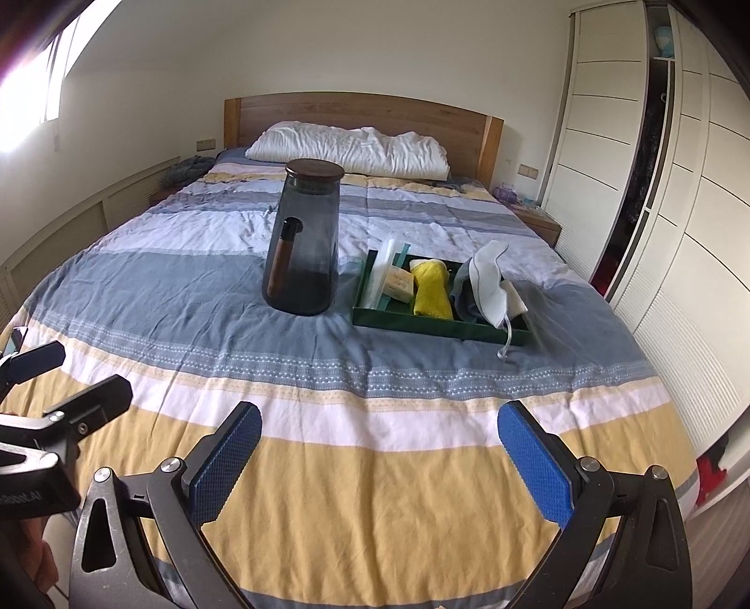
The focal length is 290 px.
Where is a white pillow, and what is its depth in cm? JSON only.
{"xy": [347, 151], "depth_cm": 124.1}
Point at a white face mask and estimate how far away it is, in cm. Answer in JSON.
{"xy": [486, 281], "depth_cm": 48.5}
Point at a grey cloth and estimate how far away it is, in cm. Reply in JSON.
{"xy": [461, 292], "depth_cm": 50.4}
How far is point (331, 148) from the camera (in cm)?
123.9
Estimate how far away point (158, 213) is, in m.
0.812
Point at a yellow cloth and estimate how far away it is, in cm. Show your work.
Pixel: (431, 290)
Edges: (415, 291), (448, 289)
Span in pixels = √((448 - 415)² + (291 - 289)²) = 33 px
Real span ≈ 5.8 cm
Depth = focal length · real span / span in pixels = 290 · 5.8 / 33 = 51.0 cm
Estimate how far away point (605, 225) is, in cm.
117.1
